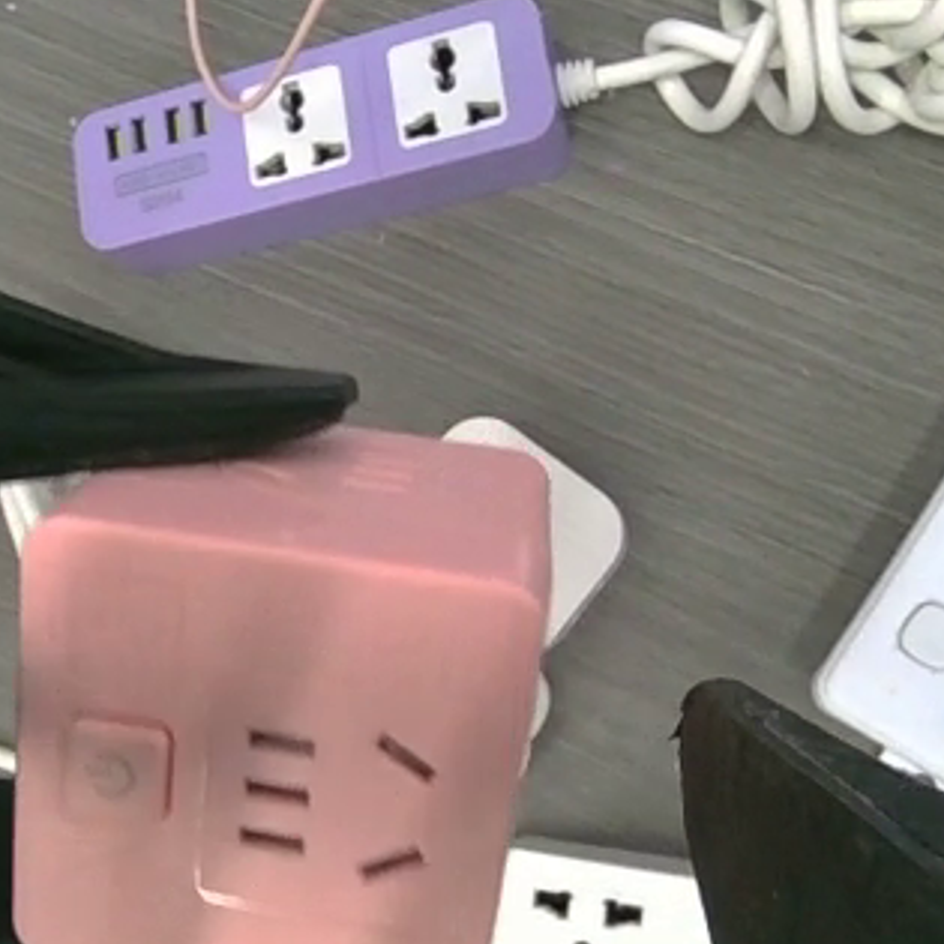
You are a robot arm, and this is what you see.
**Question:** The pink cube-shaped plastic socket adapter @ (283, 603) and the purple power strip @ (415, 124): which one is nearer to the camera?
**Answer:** Going with the pink cube-shaped plastic socket adapter.

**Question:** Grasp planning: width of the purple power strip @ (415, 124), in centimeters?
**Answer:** My estimate is 5.3 cm.

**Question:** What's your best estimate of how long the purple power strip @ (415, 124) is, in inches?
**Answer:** Around 6.2 in long.

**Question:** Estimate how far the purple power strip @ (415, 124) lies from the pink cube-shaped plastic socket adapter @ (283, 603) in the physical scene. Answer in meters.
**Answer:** 0.290 m

